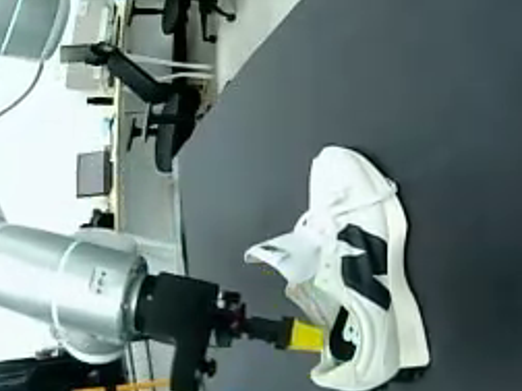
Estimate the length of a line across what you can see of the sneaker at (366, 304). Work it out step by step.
Real size ≈ 21.4 cm
Endpoints: (309, 202), (403, 370)
Apparent size = √((403 − 309)² + (370 − 202)²) = 193 px
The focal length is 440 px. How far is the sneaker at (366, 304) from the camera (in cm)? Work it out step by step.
Distance = focal length × real size ÷ apparent size = 440 × 21.4 ÷ 193 = 48.8 cm
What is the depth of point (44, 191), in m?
2.95
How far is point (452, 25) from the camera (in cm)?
40.5
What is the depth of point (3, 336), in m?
2.63
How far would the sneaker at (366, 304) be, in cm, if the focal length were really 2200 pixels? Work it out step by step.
Distance = focal length × real size ÷ apparent size = 2200 × 21.4 ÷ 193 = 243.9 cm
